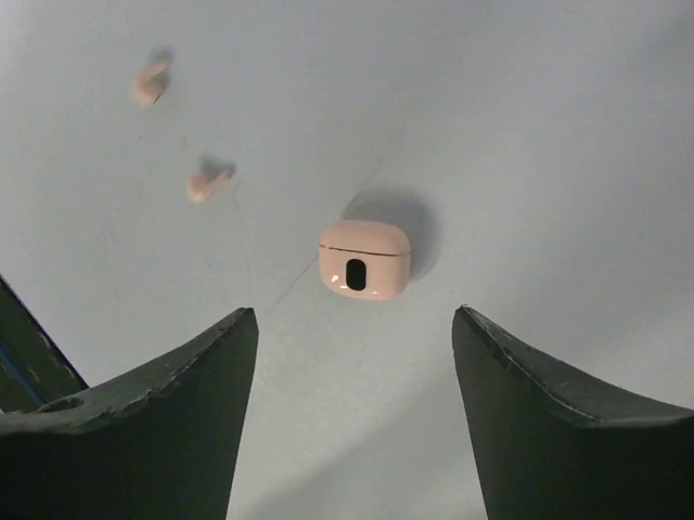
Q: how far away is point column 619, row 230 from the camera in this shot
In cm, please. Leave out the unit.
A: 22.6
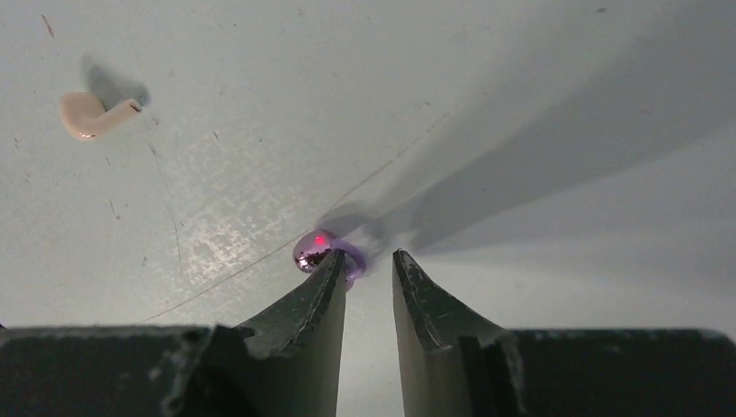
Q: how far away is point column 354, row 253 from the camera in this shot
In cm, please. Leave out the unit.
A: 16.0
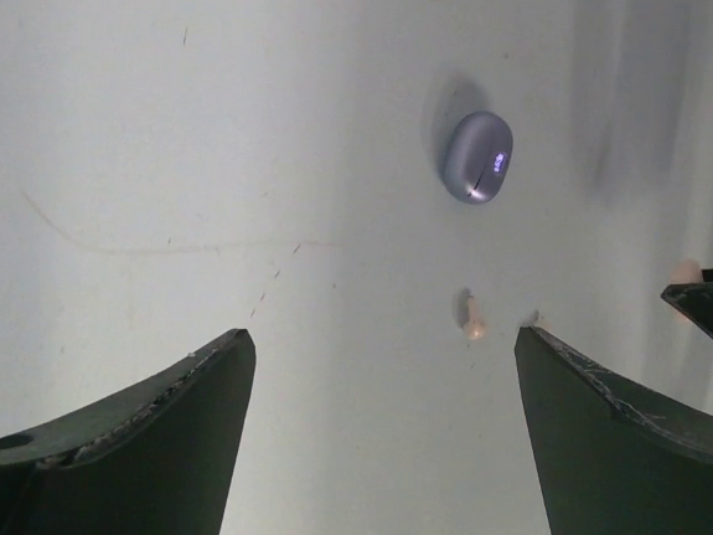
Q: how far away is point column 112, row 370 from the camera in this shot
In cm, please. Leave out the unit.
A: 28.3
